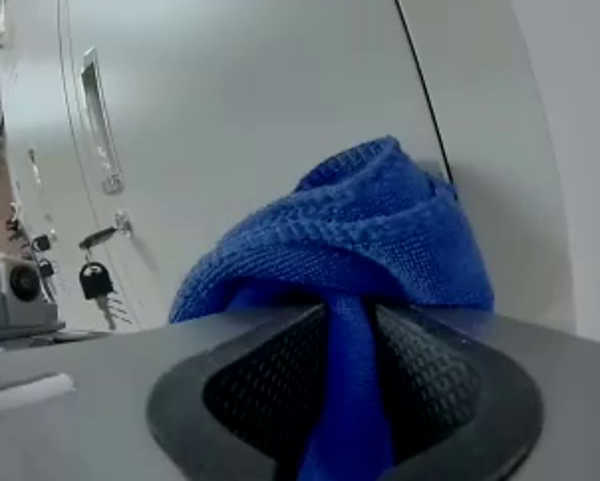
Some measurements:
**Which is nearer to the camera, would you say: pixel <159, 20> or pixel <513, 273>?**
Pixel <513, 273>.

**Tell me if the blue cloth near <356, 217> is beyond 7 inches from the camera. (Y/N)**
N.

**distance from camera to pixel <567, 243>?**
3.2 inches.

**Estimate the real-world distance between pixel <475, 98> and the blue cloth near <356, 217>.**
2.1 inches.

